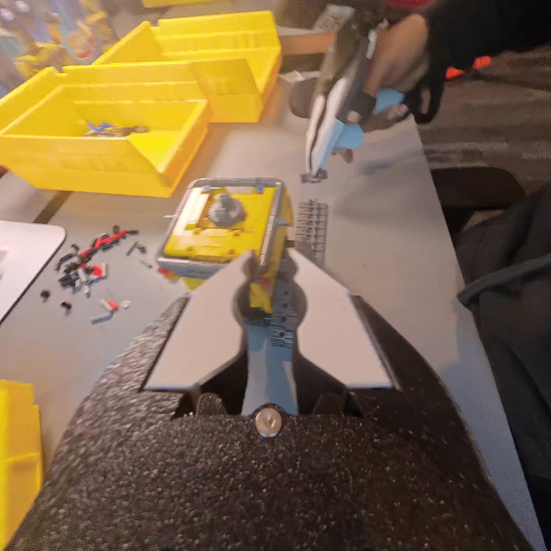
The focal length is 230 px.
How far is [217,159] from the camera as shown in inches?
15.99

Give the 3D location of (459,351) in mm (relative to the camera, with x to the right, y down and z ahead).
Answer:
(176, 72, 221)

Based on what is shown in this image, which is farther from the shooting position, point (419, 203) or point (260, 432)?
point (419, 203)

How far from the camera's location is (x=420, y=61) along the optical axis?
0.257 meters

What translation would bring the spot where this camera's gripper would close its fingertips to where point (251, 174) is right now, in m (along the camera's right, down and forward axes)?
(-0.039, -0.151, 0.226)

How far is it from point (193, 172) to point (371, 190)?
0.290m

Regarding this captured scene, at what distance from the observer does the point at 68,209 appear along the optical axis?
0.376 metres

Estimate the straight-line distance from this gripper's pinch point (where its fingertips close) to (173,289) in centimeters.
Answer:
18.5

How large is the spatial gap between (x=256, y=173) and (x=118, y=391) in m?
0.373

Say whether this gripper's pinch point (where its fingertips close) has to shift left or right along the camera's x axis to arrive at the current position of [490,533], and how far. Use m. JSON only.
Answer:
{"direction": "right", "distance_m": 0.036}

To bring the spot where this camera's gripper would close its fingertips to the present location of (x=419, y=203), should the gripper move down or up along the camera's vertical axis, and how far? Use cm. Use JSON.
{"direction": "up", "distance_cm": 8.3}

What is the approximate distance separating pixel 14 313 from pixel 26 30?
0.480 m

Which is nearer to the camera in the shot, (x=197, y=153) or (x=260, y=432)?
(x=260, y=432)

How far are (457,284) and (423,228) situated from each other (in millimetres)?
81

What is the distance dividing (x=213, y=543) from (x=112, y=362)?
10.41 inches

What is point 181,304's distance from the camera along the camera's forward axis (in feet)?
0.300

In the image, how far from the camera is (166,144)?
17.36 inches

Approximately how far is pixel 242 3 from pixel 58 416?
0.998 m

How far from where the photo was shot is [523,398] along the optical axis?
0.598 ft

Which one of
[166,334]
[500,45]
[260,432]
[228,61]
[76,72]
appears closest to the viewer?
[260,432]

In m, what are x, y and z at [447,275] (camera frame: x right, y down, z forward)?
(0.193, 0.000, 0.260)

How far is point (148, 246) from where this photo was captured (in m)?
0.322

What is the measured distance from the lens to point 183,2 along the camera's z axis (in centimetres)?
68.9

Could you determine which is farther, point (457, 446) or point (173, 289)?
point (173, 289)

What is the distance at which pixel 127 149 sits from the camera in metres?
0.287

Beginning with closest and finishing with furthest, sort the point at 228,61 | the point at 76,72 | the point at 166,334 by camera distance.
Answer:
the point at 166,334, the point at 228,61, the point at 76,72

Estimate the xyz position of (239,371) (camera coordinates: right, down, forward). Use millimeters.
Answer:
(-11, 30, 71)
